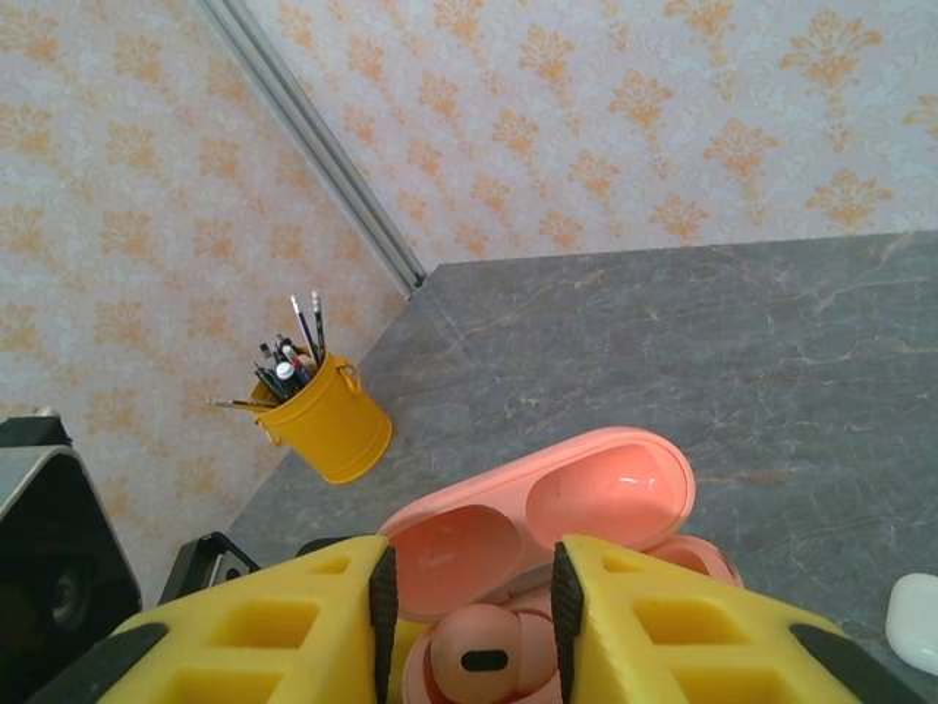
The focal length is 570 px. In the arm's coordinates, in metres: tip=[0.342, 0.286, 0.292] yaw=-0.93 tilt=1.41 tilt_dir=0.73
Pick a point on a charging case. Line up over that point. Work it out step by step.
Charging case: at (586, 506)
Going straight down, the gripper lands at: (524, 612)
Error right in the image ≈ 0.017 m
Error up in the image ≈ 0.012 m
Image right, in the arm's axes = (cos(yaw), sin(yaw)) = (cos(-0.93), sin(-0.93)) = (0.598, -0.802)
Image up, in the arm's axes = (-sin(yaw), cos(yaw)) = (0.802, 0.598)
Move = error right · image right + error up · image up = 0.017 · (0.598, -0.802) + 0.012 · (0.802, 0.598) = (0.020, -0.006) m
Target = tip + move = (0.342, 0.286) + (0.020, -0.006) = (0.362, 0.280) m
Length of the move = √(0.020² + (-0.006)²) = 0.021 m
Lined up before the move (within 0.02 m)? 0.021 ≥ 0.02, so no
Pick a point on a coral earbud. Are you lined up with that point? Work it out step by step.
Coral earbud: at (477, 660)
Going straight down, the gripper lands at: (524, 612)
Error right in the image ≈ -0.011 m
Error up in the image ≈ -0.005 m
Image right, in the arm's axes = (cos(yaw), sin(yaw)) = (cos(-0.93), sin(-0.93)) = (0.598, -0.802)
Image up, in the arm's axes = (-sin(yaw), cos(yaw)) = (0.802, 0.598)
Move = error right · image right + error up · image up = -0.011 · (0.598, -0.802) + (-0.005) · (0.802, 0.598) = (-0.011, 0.006) m
Target = tip + move = (0.342, 0.286) + (-0.011, 0.006) = (0.331, 0.292) m
Length of the move = √((-0.011)² + 0.006²) = 0.013 m
Lined up (within 0.02 m)? 0.013 < 0.02, so yes
